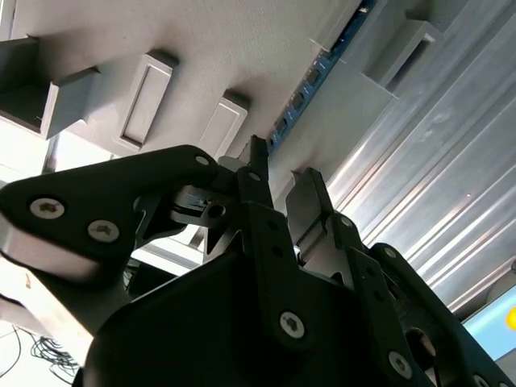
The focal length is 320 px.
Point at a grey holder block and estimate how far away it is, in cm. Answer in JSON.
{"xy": [153, 74], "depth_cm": 17.7}
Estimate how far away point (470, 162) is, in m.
0.220
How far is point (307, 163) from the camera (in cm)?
21.6
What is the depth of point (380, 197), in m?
0.236
